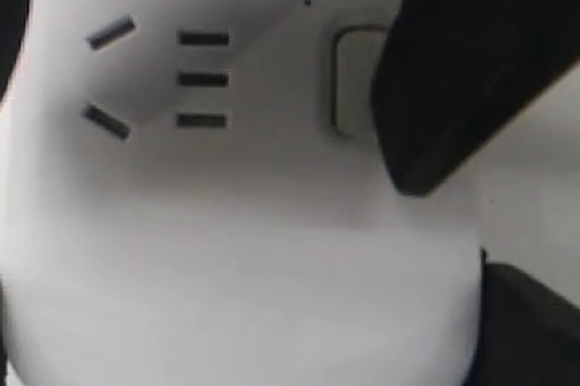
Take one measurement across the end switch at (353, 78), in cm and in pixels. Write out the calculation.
Physical span: about 1.7 cm
Opposite edges: (346, 137), (361, 25)
Span in pixels = sqrt((361 - 346)^2 + (137 - 25)^2) = 113 px
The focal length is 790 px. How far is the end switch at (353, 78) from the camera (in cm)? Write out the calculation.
Depth = focal length * physical span / span in pixels = 790 * 1.7 / 113 = 11.9 cm
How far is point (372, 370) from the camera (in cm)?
10.9
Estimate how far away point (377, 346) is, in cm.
10.9
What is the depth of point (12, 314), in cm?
11.2
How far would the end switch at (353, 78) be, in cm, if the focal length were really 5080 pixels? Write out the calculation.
Depth = focal length * physical span / span in pixels = 5080 * 1.7 / 113 = 76.4 cm
